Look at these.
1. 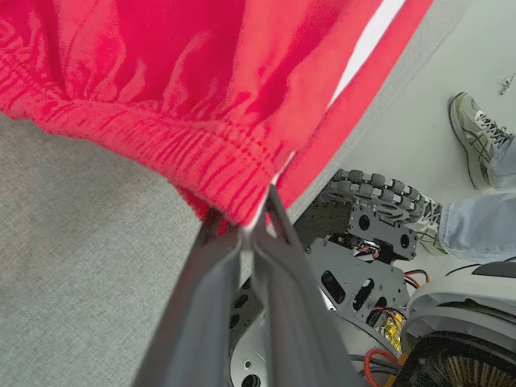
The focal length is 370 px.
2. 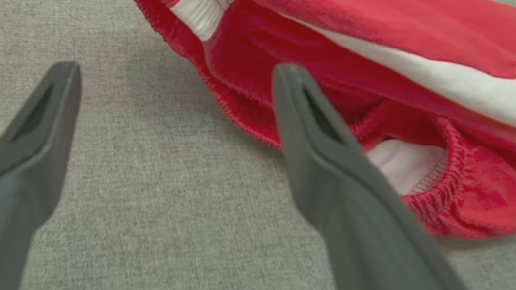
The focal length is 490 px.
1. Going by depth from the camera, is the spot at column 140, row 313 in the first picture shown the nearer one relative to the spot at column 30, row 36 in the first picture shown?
No.
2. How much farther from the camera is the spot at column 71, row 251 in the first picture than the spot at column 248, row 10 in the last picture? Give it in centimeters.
2.7cm.
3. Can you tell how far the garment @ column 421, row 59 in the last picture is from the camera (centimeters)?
Roughly 18.5cm.
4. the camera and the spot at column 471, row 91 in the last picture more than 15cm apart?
Yes.
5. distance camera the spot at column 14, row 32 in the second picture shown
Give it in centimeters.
Roughly 20.9cm.
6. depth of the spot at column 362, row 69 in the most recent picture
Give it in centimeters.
Roughly 19.2cm.
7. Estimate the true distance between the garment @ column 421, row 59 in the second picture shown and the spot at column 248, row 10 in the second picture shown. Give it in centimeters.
Roughly 6.4cm.
